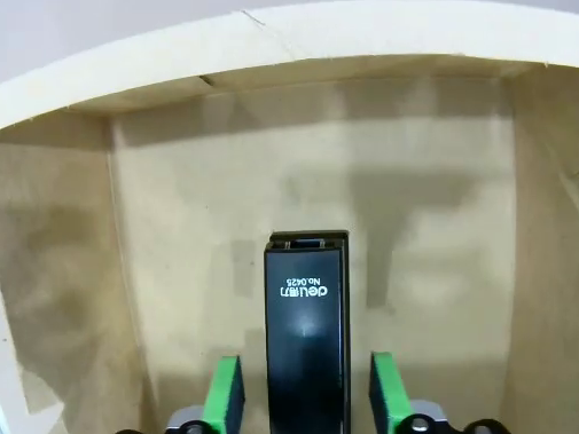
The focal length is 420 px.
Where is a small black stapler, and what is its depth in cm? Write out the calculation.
Pixel: (306, 354)
Opposite edges: (267, 373), (349, 371)
Span in the image = sqrt((349 - 267)^2 + (373 - 371)^2) = 82 px
Physical span: about 2.6 cm
Depth = focal length * physical span / span in the image = 420 * 2.6 / 82 = 13.3 cm
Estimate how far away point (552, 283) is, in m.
0.14
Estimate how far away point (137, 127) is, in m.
0.17
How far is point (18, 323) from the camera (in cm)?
11.0
